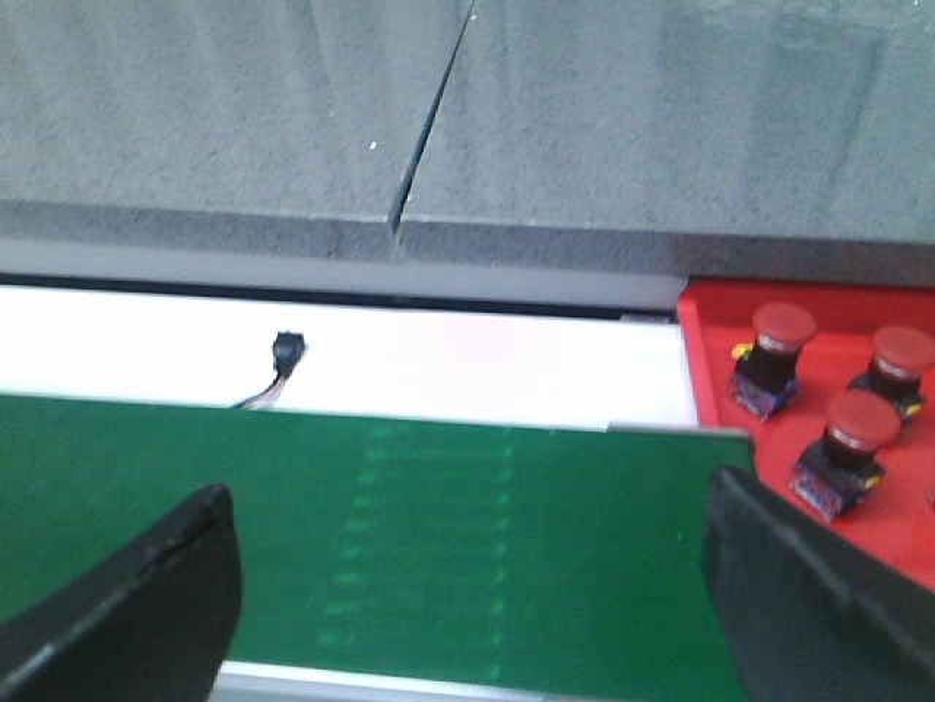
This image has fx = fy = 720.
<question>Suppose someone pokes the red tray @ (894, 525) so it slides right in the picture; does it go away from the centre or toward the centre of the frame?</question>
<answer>away from the centre</answer>
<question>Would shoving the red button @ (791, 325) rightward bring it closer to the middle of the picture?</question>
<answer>no</answer>
